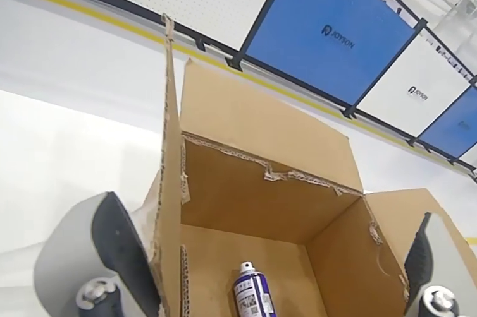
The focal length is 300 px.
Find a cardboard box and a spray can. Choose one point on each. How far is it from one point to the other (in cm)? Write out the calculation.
Cardboard box: at (257, 180), depth ~ 39.9 cm
Spray can: at (251, 291), depth ~ 38.2 cm
Gap in the image plane ~ 14.2 cm
Depth gap = 39.9 - 38.2 = 1.7 cm
Total distance = sqrt(gap in the image plane**2 + depth gap**2) = sqrt(14.2**2 + 1.7**2) = 14.3 cm
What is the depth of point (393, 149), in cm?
363.7
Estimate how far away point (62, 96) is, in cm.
134.5
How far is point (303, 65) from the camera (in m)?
2.76
